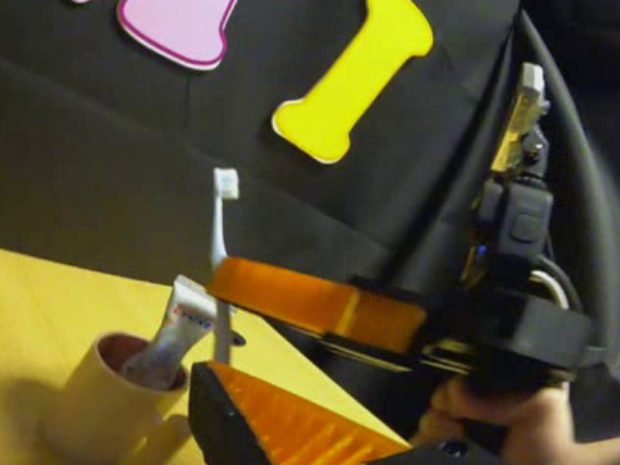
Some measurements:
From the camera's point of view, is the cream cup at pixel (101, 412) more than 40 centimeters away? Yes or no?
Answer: No.
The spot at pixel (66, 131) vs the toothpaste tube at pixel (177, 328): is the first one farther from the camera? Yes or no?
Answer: Yes.
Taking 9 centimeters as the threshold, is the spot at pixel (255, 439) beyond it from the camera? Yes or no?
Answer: Yes.
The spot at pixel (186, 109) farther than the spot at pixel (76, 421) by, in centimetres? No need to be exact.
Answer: 24
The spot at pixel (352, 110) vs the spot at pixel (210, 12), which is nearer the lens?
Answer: spot at pixel (210, 12)
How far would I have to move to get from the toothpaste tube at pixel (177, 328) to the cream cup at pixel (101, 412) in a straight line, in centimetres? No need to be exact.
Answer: 9
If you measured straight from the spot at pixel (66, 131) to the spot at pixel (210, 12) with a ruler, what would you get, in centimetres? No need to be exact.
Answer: 22
